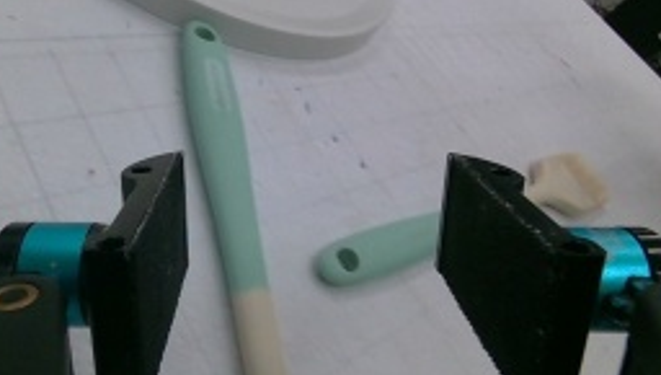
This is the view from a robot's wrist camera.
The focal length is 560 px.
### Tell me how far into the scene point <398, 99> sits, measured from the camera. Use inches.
Around 10.2 inches.

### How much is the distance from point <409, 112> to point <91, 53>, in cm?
Roughly 14.2 centimetres.

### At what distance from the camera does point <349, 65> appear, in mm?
Roughly 252 millimetres from the viewpoint.

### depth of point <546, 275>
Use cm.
Its depth is about 7.7 centimetres.

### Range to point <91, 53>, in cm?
16.9 centimetres, roughly.

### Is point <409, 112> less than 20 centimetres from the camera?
nope

